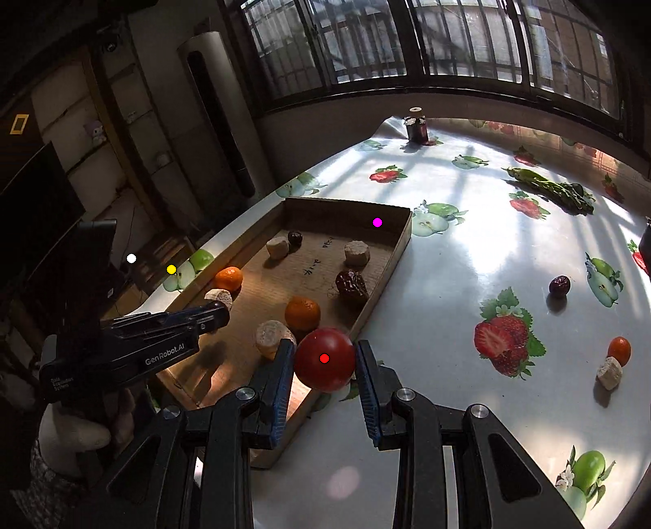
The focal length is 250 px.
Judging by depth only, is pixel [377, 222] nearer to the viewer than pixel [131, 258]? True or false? True.
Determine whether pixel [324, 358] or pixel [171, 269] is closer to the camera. pixel [324, 358]
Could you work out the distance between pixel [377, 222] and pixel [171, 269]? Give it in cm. 112.7
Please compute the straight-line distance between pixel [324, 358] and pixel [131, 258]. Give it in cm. 216.7
